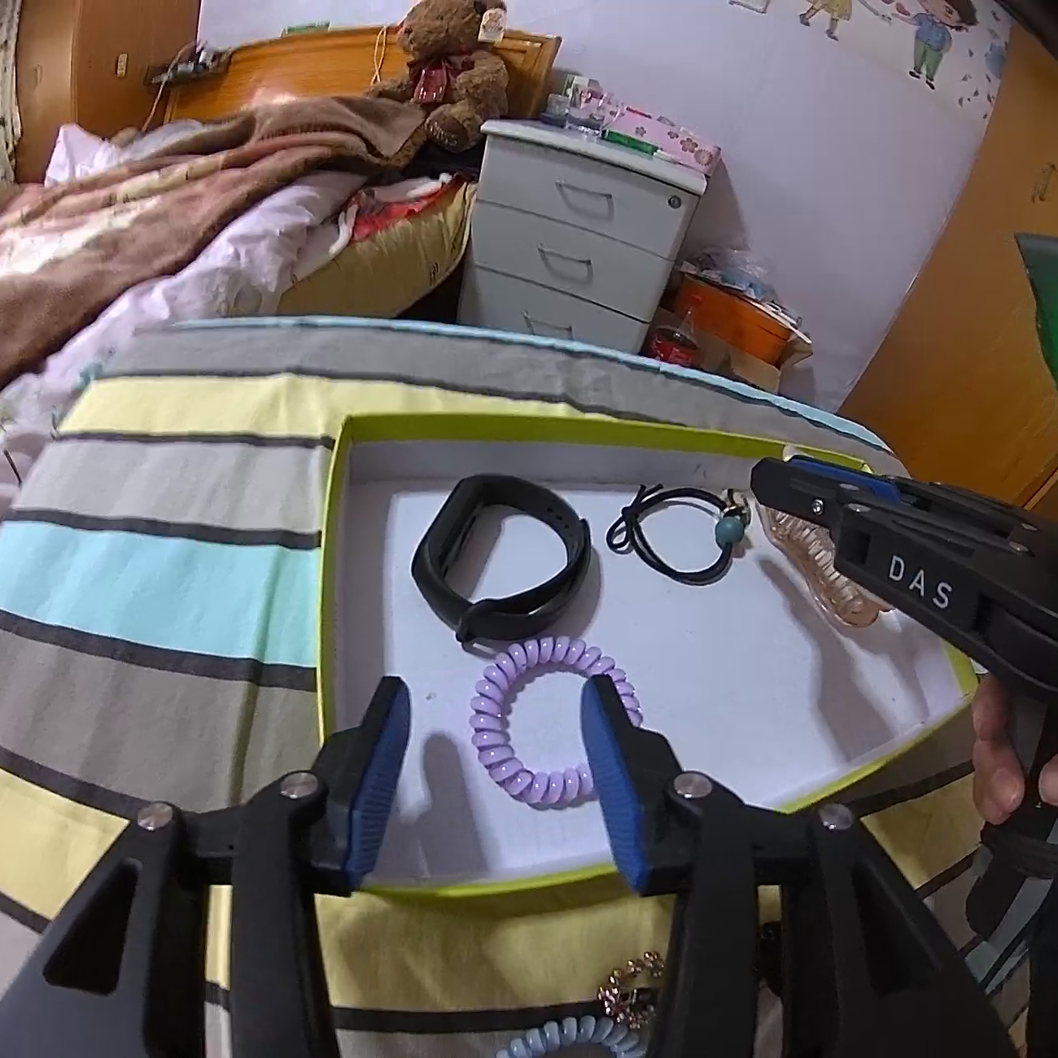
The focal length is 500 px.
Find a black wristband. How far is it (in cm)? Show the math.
Position in the image: (511, 618)
Edge pixels: (433, 520), (566, 605)
Apparent size = sqrt((566 - 433)^2 + (605 - 520)^2) = 158 px
Physical size ≈ 5.1 cm
Depth = focal length * physical size / apparent size = 500 * 5.1 / 158 = 16.1 cm
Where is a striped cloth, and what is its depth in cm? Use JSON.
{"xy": [132, 655], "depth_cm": 13.4}
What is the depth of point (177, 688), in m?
0.132
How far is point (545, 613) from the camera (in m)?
0.153
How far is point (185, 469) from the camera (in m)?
0.182
